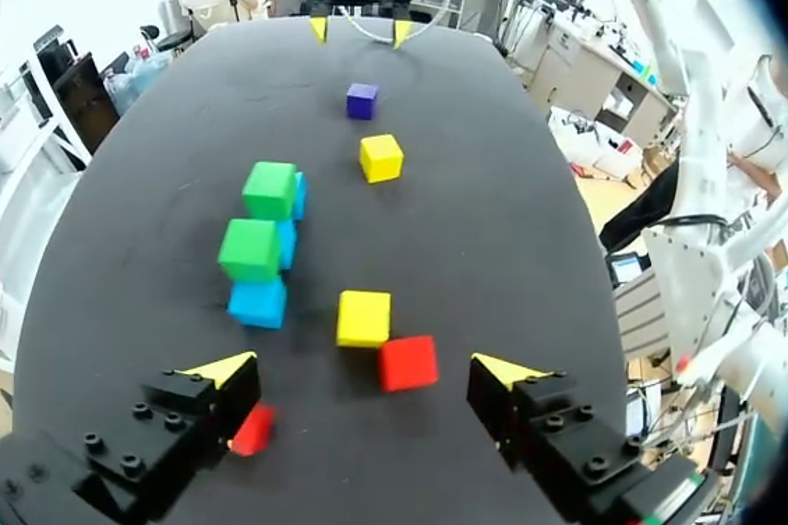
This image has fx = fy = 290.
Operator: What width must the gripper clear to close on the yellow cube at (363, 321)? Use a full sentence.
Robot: Width-wise, the yellow cube at (363, 321) comes in at 3.2 cm.
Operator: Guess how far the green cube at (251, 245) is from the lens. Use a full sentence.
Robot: The distance from the camera to the green cube at (251, 245) is 16.5 cm.
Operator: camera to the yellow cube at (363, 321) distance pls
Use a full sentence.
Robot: In this image, the depth of the yellow cube at (363, 321) is roughly 17.9 cm.
